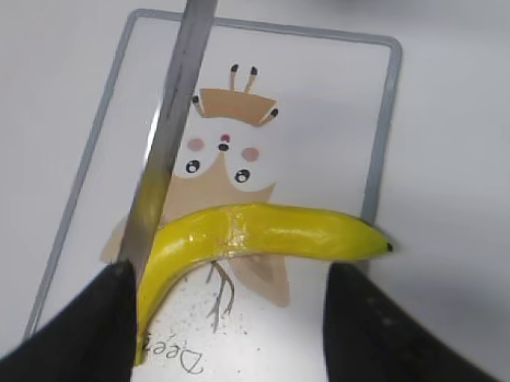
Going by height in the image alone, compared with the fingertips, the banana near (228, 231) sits higher.
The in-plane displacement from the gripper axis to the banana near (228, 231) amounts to 0.002 m right and 0.093 m down.
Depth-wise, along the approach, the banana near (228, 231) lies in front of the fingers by 0.209 m.
